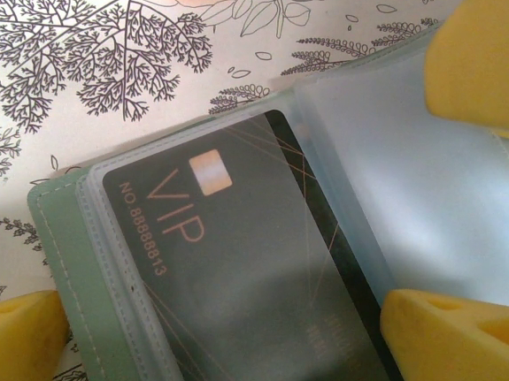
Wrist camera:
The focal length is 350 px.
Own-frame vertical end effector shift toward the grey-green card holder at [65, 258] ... up
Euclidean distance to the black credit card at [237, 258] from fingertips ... 1.4 centimetres
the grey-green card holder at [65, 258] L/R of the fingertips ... left
